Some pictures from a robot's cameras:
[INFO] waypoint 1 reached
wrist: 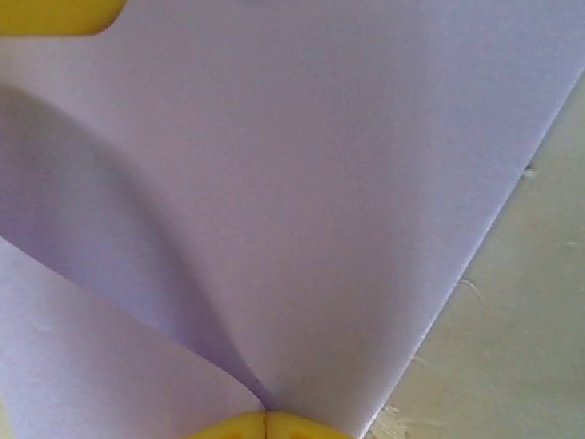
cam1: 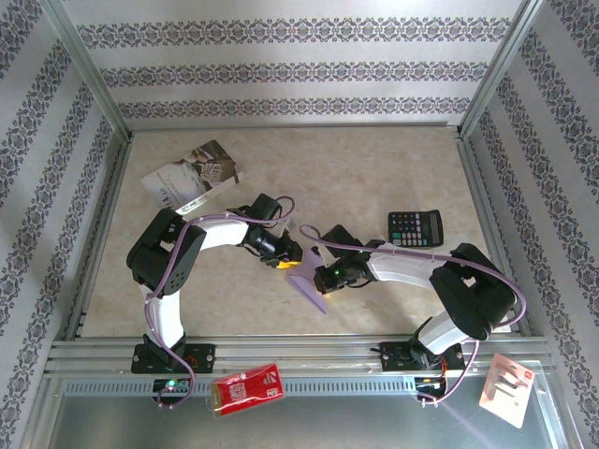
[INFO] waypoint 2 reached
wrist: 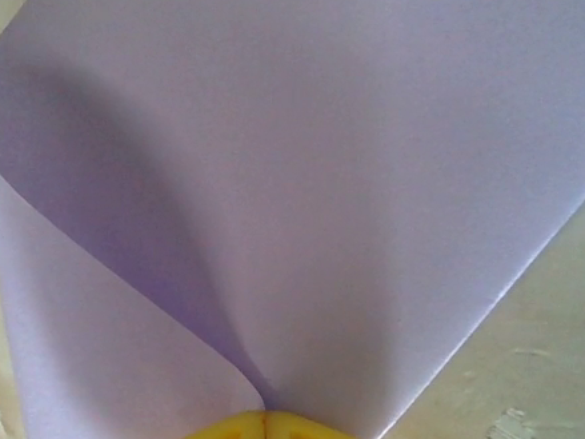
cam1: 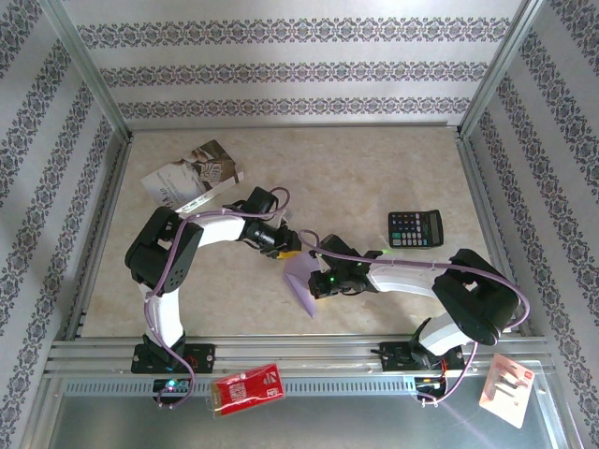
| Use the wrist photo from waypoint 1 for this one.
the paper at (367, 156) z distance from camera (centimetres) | 7.9 |
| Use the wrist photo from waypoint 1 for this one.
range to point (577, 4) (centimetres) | 6.7 |
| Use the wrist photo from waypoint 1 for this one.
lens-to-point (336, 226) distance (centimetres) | 8.2 |
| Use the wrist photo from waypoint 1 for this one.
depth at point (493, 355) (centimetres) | 7.7 |
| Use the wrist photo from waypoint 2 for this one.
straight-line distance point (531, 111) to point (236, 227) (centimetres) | 4.8 |
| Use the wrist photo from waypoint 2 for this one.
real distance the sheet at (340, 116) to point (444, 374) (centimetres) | 4.2 |
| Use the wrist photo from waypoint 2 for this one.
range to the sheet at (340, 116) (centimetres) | 8.1 |
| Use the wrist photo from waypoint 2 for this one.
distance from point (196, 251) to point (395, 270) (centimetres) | 3.5 |
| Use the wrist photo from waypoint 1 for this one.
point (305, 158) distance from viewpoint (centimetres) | 8.2 |
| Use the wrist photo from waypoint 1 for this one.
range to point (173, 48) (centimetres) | 8.7 |
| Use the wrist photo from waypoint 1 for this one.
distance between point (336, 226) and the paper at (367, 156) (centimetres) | 1.2 |
